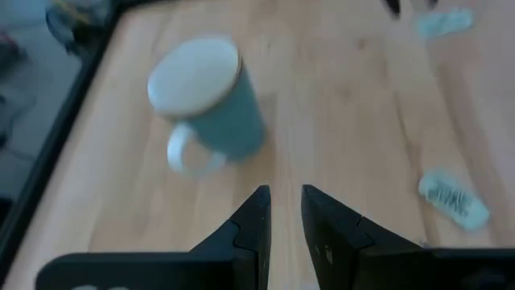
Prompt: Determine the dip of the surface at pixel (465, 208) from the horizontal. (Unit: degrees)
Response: 0

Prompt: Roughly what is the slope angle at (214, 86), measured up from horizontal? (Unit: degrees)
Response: 1

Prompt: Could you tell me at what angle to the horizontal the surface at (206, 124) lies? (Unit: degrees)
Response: 87

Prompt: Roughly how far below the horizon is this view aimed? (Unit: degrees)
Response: 58

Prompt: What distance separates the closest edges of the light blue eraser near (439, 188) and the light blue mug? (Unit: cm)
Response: 16.3

